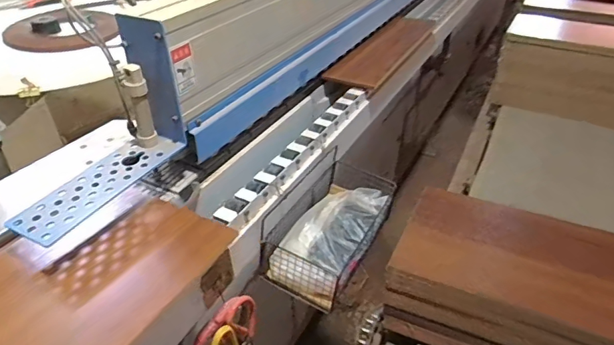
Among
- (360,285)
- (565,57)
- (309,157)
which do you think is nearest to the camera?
(309,157)

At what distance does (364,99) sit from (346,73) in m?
0.111

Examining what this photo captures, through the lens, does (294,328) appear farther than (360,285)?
No

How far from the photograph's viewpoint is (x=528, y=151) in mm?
1205

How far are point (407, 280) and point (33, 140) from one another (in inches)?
94.78

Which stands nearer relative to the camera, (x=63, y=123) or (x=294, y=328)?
(x=294, y=328)

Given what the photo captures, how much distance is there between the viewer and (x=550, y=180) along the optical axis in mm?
1177

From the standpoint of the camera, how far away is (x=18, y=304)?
0.505 m

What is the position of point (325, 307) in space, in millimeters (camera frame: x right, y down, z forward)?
(29, 210, 685)

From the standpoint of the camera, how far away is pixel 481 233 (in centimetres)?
75.5

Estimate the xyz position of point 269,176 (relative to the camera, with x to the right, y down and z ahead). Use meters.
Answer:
(-0.059, 0.006, 0.694)

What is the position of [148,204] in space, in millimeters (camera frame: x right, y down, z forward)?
(-225, 46, 624)

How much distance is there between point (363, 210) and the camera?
32.76 inches

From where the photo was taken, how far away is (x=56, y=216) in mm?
519

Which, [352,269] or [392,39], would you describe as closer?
[352,269]

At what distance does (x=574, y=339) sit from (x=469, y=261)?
0.170m

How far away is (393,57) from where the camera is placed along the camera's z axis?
40.98 inches

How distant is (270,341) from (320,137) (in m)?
0.646

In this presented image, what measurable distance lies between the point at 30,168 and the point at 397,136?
1537 millimetres

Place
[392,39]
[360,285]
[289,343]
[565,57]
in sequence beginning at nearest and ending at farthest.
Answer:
[392,39]
[289,343]
[565,57]
[360,285]

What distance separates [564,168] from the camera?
1127mm

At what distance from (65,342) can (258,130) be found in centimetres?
45.8

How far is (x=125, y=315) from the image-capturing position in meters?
0.537
